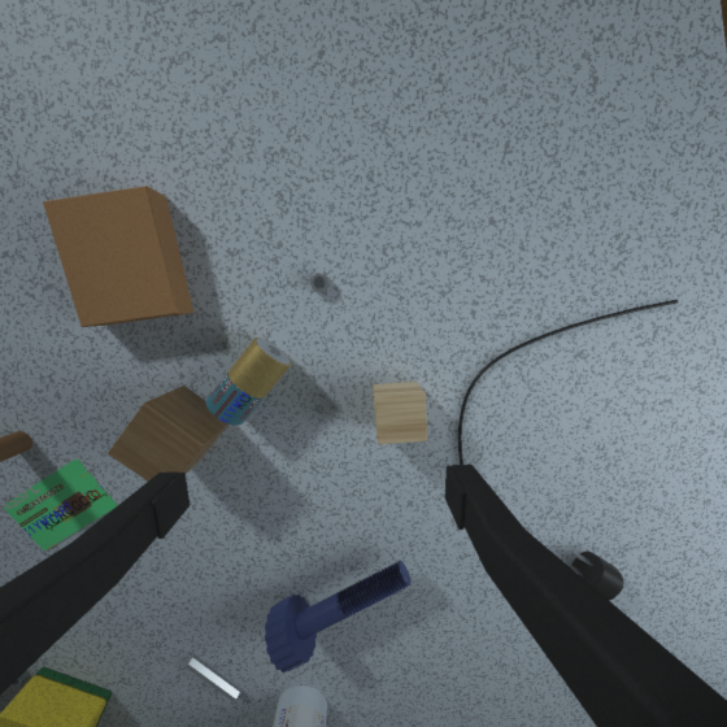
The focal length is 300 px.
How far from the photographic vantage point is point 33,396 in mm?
250

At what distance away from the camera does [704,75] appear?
0.693ft

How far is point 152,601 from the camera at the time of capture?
287mm

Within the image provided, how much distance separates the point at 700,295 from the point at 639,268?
56mm

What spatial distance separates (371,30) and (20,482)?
0.452 m

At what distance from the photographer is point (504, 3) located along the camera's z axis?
20.3 centimetres

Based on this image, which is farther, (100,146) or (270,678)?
(270,678)

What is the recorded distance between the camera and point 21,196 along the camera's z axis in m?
0.222

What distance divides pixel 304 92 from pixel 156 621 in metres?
0.471

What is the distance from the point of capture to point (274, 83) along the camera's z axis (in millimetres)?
210

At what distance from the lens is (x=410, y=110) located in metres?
0.214

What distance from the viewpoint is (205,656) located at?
0.982 feet

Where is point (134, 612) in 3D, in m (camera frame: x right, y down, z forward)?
(-0.219, 0.237, 0.289)

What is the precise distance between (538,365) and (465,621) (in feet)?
0.840

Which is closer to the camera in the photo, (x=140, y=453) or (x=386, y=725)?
(x=140, y=453)

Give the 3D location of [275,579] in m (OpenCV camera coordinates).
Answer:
(-0.082, 0.202, 0.284)

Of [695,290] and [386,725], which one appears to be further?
[386,725]
